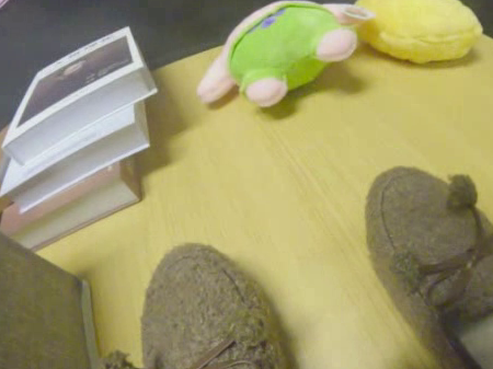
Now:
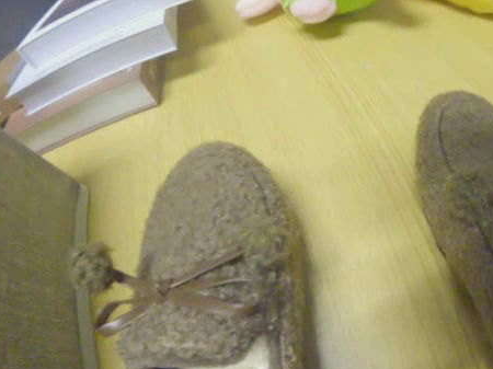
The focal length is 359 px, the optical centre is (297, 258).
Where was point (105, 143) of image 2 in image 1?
[97, 240]
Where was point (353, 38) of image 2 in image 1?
[306, 114]
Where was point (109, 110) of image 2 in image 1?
[96, 207]
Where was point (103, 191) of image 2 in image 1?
[103, 285]
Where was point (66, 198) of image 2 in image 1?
[72, 295]
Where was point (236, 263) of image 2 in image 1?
[230, 349]
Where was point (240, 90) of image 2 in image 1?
[211, 180]
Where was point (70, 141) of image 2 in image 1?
[64, 237]
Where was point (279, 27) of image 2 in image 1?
[239, 110]
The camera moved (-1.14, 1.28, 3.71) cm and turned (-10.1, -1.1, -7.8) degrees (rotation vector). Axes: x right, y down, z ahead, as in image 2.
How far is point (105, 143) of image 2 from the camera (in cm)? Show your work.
Same point in image 1: (97, 240)
Lens distortion: too large to triangulate
Depth ~ 28.0 cm
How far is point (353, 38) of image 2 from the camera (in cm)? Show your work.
Same point in image 1: (306, 114)
Lens distortion: too large to triangulate
Depth ~ 29.6 cm
